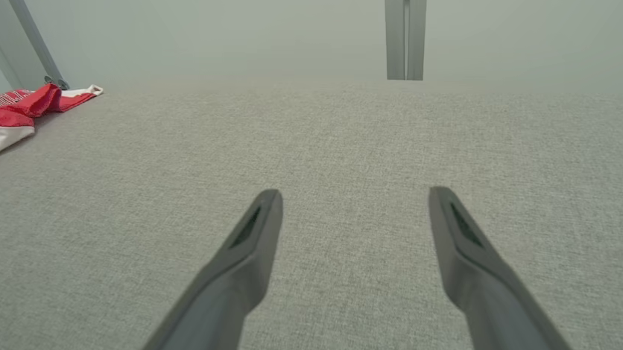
Q1. How far is the spot at (527, 328) from where the picture was taken? Tell me briefly.
A1. Around 6.4 centimeters.

Q2. What distance separates the spot at (495, 271) from the camera? Tell me briefly.
A2. Looks like 7.5 centimeters.

Q3. How do the spot at (399, 248) and the spot at (203, 16) compare, which is closer to the camera? Answer in a sentence.
A3. The spot at (399, 248) is closer to the camera.

